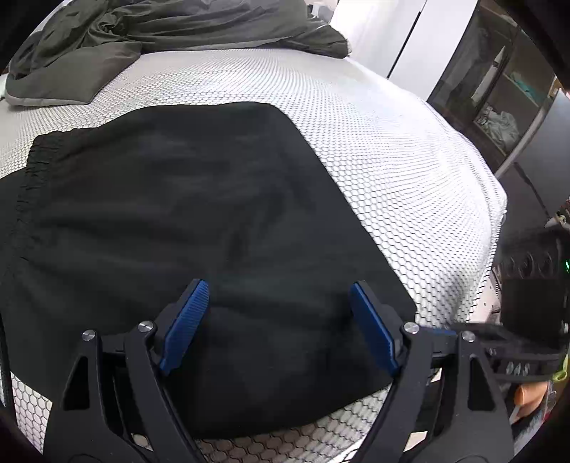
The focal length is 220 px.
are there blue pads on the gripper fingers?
Yes, both gripper fingers have blue pads.
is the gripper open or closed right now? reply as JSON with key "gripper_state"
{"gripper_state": "open"}
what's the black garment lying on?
It's lying on a white, textured mattress.
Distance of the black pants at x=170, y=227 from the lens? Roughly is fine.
approx. 5 inches
